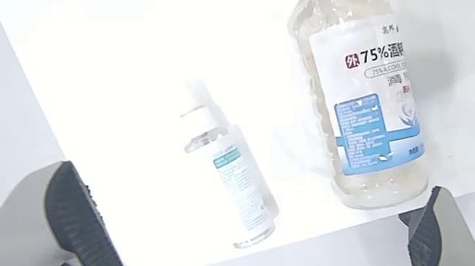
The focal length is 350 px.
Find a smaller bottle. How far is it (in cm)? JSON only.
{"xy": [231, 187], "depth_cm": 26.8}
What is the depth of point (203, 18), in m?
0.270
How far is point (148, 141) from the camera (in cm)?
30.7
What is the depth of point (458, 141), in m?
0.259
